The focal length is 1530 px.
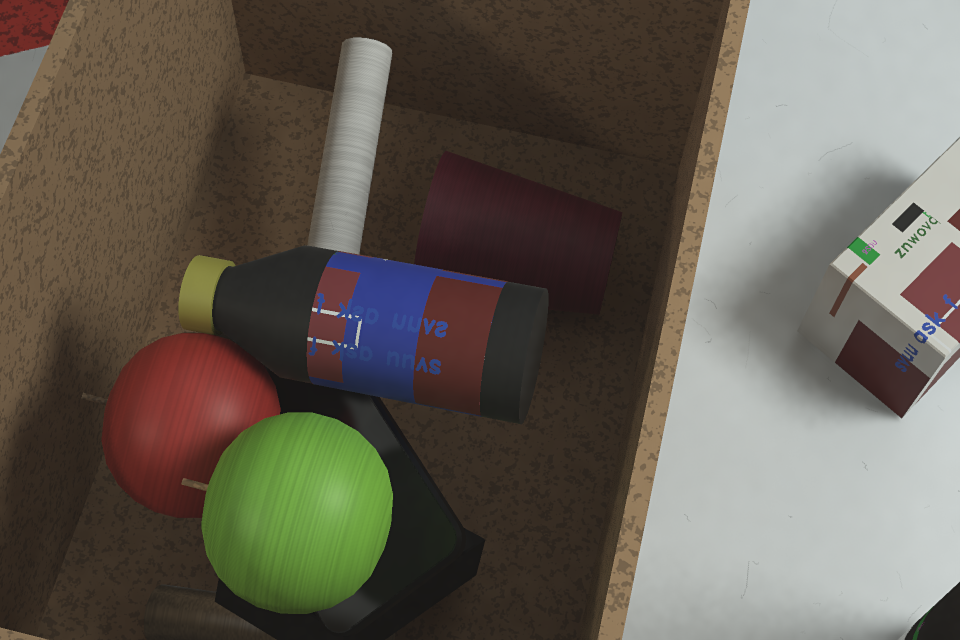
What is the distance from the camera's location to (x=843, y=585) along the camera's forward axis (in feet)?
2.394

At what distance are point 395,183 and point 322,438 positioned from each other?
0.998 feet

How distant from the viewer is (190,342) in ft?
1.922

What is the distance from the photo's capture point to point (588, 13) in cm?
72.9

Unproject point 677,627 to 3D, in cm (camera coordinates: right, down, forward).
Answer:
(9.3, 14.5, 71.9)

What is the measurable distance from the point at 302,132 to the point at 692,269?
1.109 ft

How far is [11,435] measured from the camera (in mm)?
621

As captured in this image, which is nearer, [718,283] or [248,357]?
[248,357]

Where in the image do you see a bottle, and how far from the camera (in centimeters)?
(377, 327), 56.5 centimeters

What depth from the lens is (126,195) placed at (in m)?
0.695

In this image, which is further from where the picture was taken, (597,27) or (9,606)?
(597,27)

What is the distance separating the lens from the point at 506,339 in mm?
559

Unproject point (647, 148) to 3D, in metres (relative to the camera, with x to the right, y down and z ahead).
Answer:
(0.090, -0.092, 0.819)

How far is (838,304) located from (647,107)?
5.58 inches

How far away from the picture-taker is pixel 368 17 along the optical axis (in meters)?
0.774

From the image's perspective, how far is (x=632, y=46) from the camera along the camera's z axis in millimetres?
744

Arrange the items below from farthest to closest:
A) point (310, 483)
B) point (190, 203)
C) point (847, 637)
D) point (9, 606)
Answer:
point (190, 203), point (847, 637), point (9, 606), point (310, 483)

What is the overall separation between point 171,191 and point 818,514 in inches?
14.03
